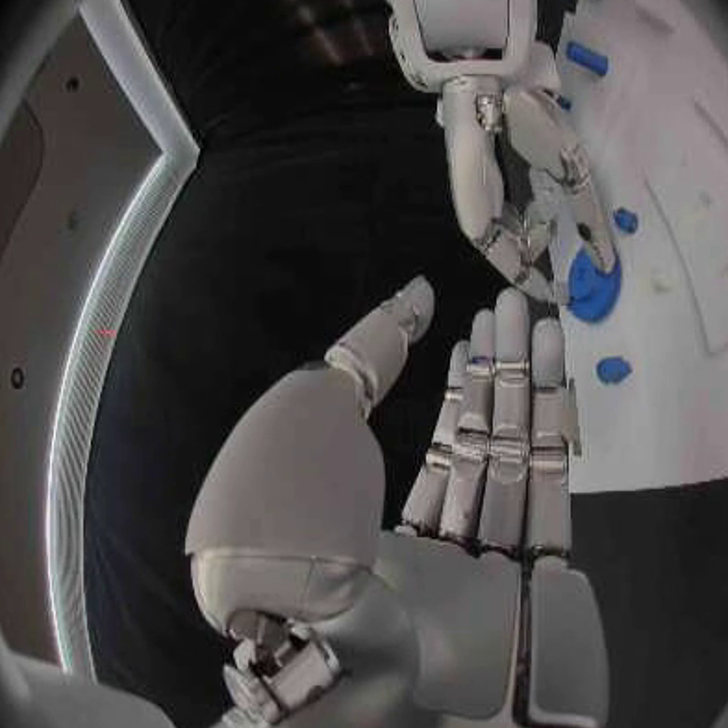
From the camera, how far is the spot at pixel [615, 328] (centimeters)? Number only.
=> 14.7
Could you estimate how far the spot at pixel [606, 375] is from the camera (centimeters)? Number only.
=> 13.6
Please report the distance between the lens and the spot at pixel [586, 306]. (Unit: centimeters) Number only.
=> 17.6
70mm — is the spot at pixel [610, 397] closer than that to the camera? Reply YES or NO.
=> NO.
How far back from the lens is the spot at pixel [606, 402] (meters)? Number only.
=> 0.158
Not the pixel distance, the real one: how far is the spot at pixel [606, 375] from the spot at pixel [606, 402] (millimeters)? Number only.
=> 43
